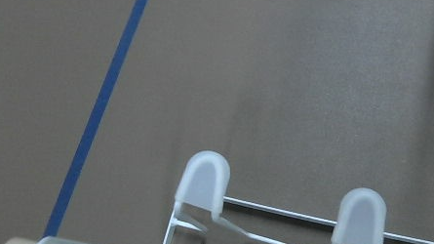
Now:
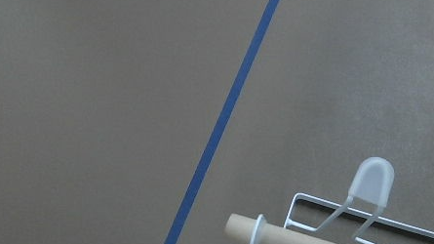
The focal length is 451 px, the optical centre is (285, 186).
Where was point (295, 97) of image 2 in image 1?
[182, 76]
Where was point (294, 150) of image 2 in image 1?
[181, 138]
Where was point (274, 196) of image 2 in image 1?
[160, 192]
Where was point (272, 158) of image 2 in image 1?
[156, 149]
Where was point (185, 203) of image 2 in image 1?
[58, 207]
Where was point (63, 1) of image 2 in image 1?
out of view
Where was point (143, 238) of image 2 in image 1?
out of view
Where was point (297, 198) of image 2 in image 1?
hidden
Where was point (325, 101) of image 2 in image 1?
[215, 79]
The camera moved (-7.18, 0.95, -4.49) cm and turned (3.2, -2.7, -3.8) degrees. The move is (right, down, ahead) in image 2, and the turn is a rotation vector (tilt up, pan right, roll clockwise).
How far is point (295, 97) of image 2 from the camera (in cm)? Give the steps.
In image 1: (182, 76)
Lens distortion: small
Without the rotation = (182, 76) rotated by (-3.2, 2.7, 3.8) degrees = (212, 98)
Disparity in x = 212 - 295 = -83 px
Pixels from centre = 212 - 285 = -73 px
Depth = (focal length · move right - pixels from centre · move ahead) / disparity = (451 · (-7.18) - (-73) · (-4.49)) / (-83) = (-3238.18 - 327.77) / (-83) = -3565.95 / (-83) = 43.0 cm
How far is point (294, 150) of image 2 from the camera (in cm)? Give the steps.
In image 1: (181, 138)
Lens distortion: small
Without the rotation = (181, 138) rotated by (-3.2, 2.7, 3.8) degrees = (206, 158)
Disparity in x = 206 - 294 = -88 px
Pixels from centre = 206 - 285 = -79 px
Depth = (focal length · move right - pixels from centre · move ahead) / disparity = (451 · (-7.18) - (-79) · (-4.49)) / (-88) = (-3238.18 - 354.71) / (-88) = -3592.89 / (-88) = 40.8 cm
